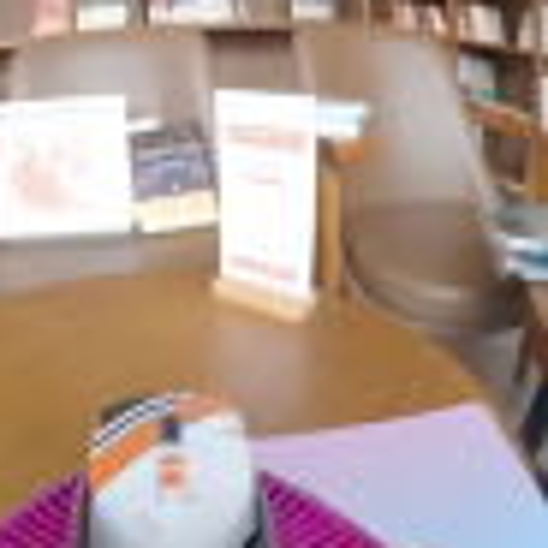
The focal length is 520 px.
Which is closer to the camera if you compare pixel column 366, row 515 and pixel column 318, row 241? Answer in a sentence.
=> Of pixel column 366, row 515 and pixel column 318, row 241, the lower depth value goes to pixel column 366, row 515.
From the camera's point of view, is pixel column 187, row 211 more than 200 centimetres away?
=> No.
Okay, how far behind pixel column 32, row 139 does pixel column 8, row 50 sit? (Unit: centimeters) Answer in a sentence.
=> Seen from the camera, pixel column 8, row 50 lies further off than pixel column 32, row 139 by about 73.7 centimetres.
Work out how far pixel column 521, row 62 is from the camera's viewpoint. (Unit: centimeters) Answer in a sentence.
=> The z-distance from the camera to pixel column 521, row 62 is 253.2 centimetres.
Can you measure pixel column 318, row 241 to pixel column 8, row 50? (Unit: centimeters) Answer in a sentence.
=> In the real scene, pixel column 318, row 241 and pixel column 8, row 50 are separated by 152.3 centimetres, point to point.
